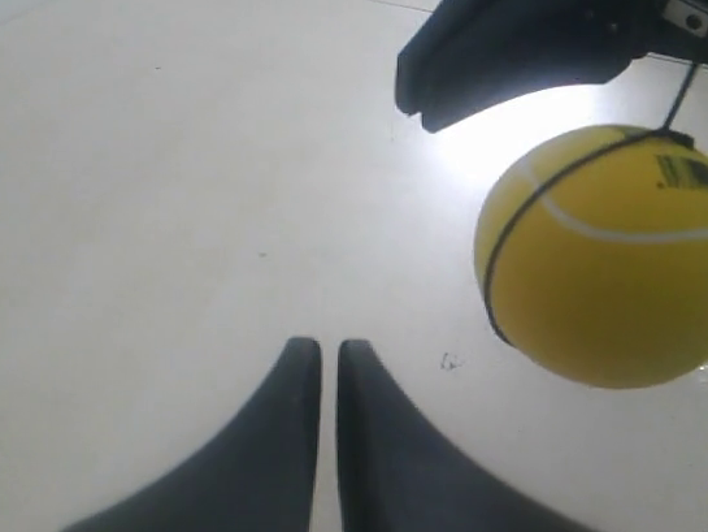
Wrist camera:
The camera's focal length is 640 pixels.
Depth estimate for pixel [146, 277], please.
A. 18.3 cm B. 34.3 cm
B
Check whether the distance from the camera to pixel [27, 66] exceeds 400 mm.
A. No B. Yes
B
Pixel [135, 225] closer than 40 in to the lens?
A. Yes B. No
A
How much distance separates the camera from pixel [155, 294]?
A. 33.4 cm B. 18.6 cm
A
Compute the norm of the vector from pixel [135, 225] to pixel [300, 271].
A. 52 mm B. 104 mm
B
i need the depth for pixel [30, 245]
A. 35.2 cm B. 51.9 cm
A
